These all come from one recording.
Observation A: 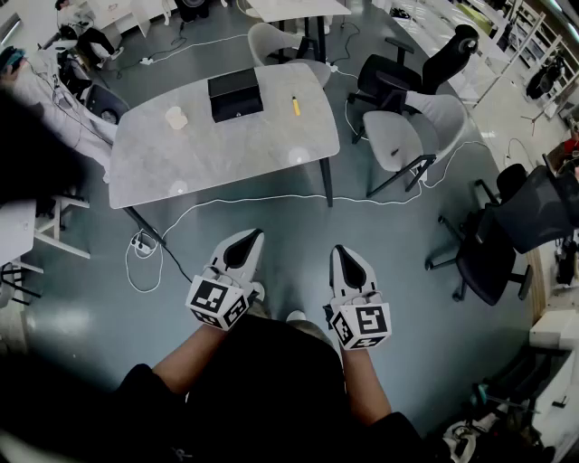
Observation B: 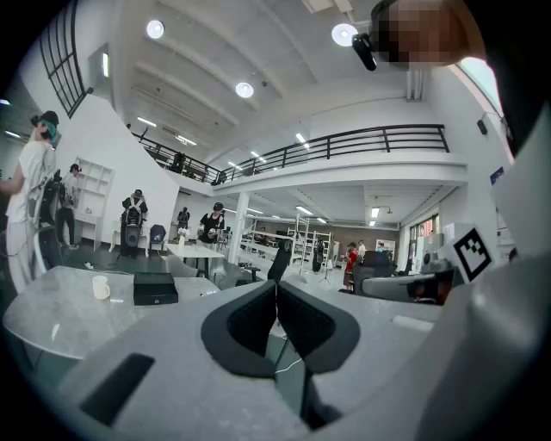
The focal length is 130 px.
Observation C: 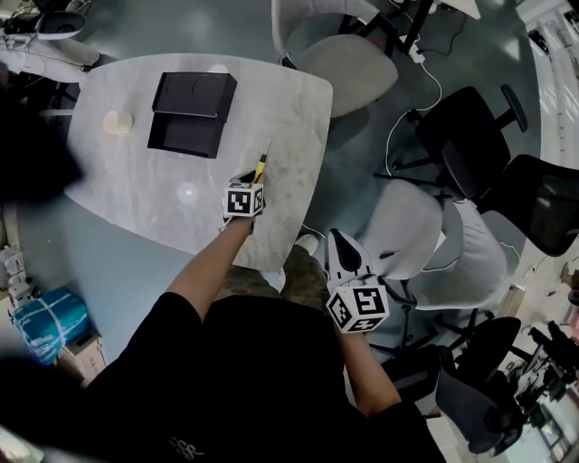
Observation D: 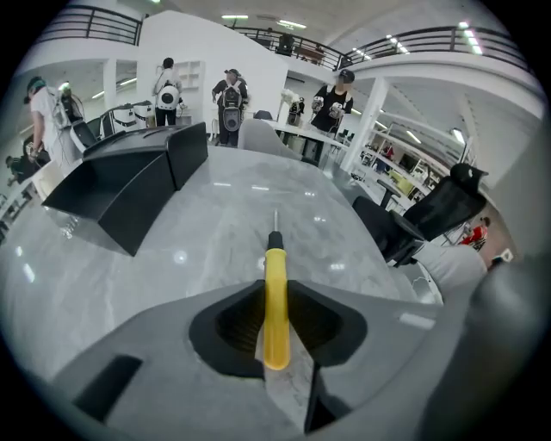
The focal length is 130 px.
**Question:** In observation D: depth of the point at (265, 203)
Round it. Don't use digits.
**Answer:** nineteen centimetres

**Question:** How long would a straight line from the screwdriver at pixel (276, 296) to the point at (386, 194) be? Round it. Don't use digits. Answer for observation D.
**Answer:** one hundred twenty-seven centimetres

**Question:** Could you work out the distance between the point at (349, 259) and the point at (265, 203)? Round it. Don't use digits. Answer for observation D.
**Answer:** fourteen centimetres

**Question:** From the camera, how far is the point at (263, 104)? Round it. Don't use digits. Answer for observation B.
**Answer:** four hundred seventy-four centimetres

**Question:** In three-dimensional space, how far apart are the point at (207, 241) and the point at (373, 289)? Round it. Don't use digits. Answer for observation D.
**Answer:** twenty centimetres

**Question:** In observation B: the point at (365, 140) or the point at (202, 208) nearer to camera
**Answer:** the point at (365, 140)

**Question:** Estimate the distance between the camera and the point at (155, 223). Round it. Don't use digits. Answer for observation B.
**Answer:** two hundred eighty-five centimetres

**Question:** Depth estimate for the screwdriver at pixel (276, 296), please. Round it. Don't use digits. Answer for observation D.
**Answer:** ten centimetres

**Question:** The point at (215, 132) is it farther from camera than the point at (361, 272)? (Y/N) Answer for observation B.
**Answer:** Y

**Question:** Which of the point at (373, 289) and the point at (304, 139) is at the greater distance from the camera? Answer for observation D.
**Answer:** the point at (304, 139)

